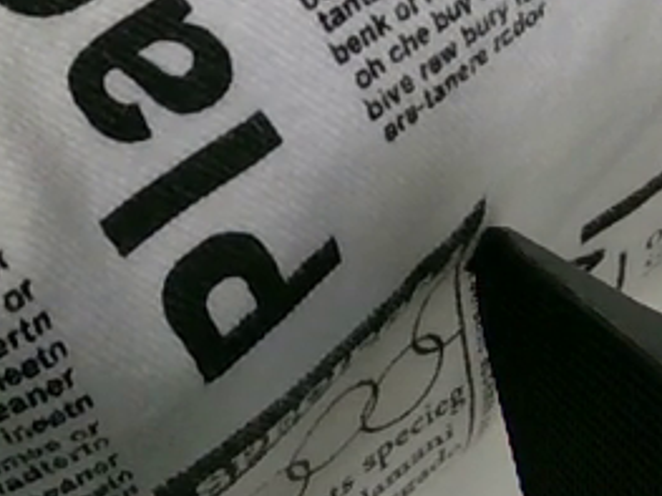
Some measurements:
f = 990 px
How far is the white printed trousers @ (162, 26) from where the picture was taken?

10.7cm.

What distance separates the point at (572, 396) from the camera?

12.0cm.

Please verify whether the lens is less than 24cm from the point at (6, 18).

Yes.

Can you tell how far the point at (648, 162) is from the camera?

17.0cm.

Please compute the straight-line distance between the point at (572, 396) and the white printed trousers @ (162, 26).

6.3cm.

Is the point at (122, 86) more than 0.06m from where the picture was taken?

Yes.

